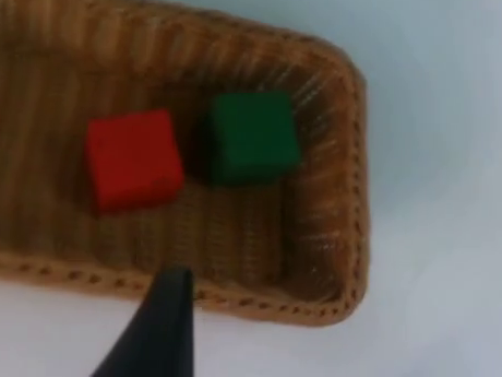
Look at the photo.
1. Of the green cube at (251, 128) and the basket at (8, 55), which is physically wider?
the basket
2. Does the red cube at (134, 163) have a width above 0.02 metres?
yes
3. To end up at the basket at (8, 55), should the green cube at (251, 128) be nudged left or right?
left
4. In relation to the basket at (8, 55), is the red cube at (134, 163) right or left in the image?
right
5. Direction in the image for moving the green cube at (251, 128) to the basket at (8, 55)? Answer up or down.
up
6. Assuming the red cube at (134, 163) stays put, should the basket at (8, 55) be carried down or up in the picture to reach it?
down
